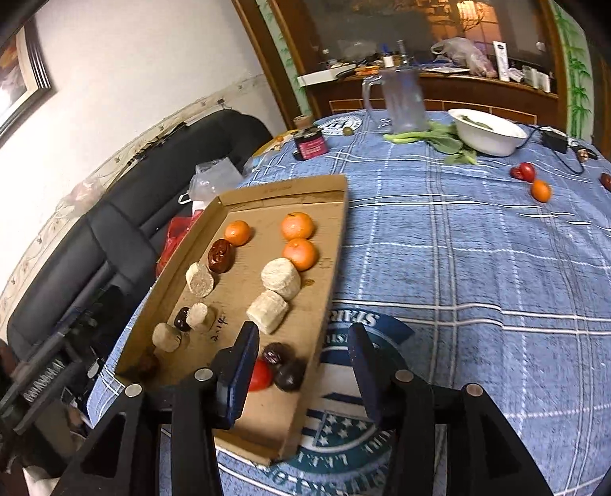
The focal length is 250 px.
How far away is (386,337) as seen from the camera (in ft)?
0.570

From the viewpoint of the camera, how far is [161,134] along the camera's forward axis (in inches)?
41.24

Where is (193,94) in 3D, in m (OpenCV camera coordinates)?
(-0.644, -0.909, 1.114)

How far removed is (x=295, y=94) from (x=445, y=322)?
62.01 inches

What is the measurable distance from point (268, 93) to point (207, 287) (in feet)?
5.478

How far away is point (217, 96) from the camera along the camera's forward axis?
48.16 inches

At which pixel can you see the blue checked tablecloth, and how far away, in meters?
[485,288], 0.169 meters

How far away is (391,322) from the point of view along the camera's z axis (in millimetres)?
181

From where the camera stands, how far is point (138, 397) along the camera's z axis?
2.16 inches

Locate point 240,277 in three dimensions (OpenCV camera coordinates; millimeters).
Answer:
(-72, 33, 264)

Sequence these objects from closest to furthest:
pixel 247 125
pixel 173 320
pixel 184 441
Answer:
pixel 184 441 → pixel 173 320 → pixel 247 125

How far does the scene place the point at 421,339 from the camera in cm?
16.2

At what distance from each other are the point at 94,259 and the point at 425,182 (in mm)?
1143

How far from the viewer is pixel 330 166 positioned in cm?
39.5

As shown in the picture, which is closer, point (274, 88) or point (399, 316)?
point (399, 316)

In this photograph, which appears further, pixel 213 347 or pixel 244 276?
pixel 244 276

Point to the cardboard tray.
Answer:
[329, 269]

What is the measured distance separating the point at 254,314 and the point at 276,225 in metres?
0.151

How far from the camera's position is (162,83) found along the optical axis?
95.2cm
